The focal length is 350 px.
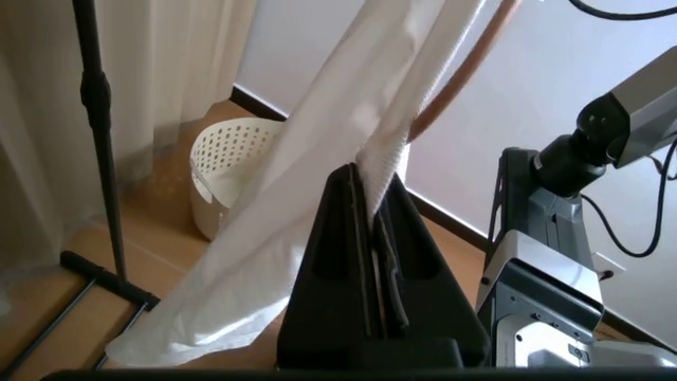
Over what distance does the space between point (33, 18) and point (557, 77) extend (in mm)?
1410

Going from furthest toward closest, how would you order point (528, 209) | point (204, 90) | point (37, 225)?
point (204, 90), point (37, 225), point (528, 209)

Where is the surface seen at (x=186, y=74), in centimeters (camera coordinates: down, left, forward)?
(-40.0, 50.9, 118.0)

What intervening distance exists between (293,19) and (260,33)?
0.160 m

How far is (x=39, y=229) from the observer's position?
82.1 centimetres

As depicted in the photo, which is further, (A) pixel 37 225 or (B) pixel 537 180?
(A) pixel 37 225

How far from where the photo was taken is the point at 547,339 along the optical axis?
41.2cm

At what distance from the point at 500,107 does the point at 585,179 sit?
85.7 cm

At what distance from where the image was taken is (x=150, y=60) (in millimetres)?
861

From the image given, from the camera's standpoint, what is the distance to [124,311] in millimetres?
1010

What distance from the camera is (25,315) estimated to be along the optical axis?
920 millimetres

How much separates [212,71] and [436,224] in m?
1.282

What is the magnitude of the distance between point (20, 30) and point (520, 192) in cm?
84.4

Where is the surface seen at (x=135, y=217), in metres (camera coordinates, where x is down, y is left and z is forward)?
(0.094, 0.696, 1.201)

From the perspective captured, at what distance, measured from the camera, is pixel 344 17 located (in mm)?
1276

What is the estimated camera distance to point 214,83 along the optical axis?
143.6 cm

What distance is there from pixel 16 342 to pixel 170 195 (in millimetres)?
595

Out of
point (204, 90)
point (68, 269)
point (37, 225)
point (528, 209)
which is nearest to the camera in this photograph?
point (528, 209)

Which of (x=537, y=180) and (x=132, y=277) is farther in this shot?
(x=132, y=277)

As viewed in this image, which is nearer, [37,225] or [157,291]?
[37,225]

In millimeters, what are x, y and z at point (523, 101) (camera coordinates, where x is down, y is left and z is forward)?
(-332, -699, 1265)

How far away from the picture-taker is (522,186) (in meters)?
0.563

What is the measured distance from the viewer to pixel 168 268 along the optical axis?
1.155m
